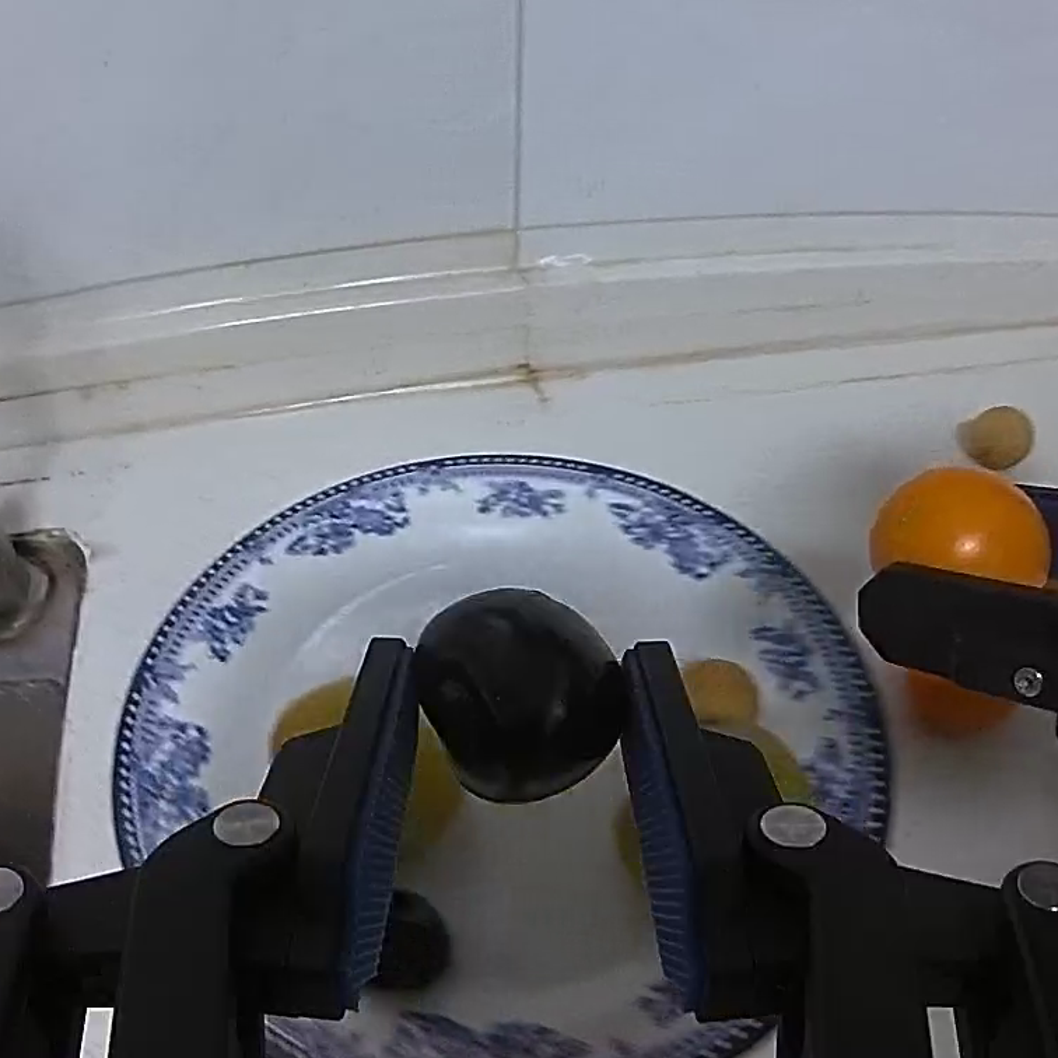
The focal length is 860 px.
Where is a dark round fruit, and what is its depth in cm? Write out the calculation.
Location: (515, 680)
Opposite edges: (470, 596), (572, 784)
Size in pixels = √((572 - 470)² + (784 - 596)²) = 214 px
Physical size ≈ 2.9 cm
Depth = focal length · physical size / size in pixels = 860 · 2.9 / 214 = 11.7 cm
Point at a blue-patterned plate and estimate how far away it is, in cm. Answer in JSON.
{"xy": [554, 1015], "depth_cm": 16.9}
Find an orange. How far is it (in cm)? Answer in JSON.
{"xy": [974, 522], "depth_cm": 14.2}
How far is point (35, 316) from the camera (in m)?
0.306
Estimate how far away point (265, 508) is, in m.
0.305
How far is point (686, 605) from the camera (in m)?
0.265
